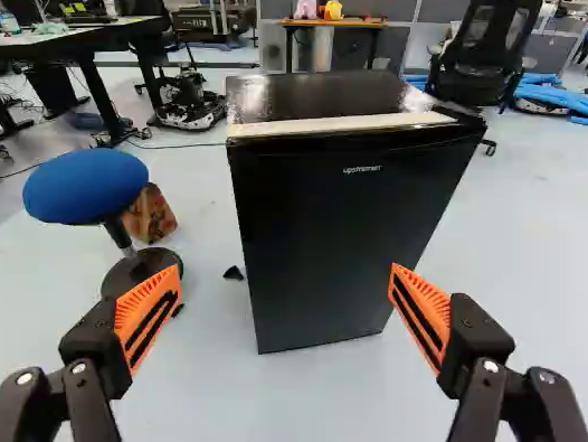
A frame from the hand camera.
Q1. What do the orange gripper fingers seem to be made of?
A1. Ribbed plastic or rubber

Q2. Point 350,110 further away than point 439,435?
A2. no

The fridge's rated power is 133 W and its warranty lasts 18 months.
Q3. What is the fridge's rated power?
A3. 133 W

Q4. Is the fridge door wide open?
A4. No, the fridge door is not wide open.

Q5. how much further back is the orange-brown wooden-topped table at 361,21 compared to the boxy black fridge at 333,225
Give it in millimeters. A rough figure will do.
A5. That's about 1889 mm.

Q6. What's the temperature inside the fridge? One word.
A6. Unknown

